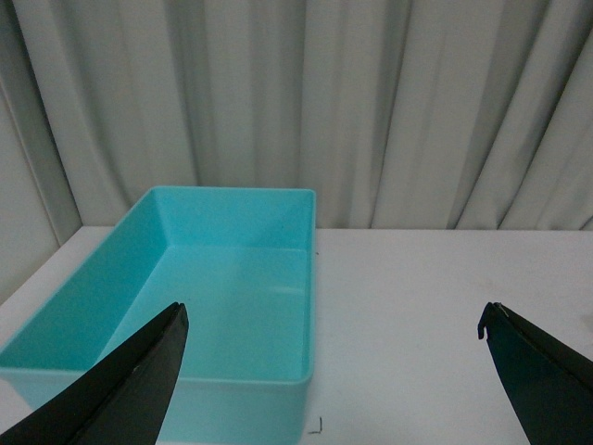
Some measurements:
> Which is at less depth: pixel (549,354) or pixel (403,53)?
Pixel (549,354)
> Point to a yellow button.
Not in view
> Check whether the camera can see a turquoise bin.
Yes
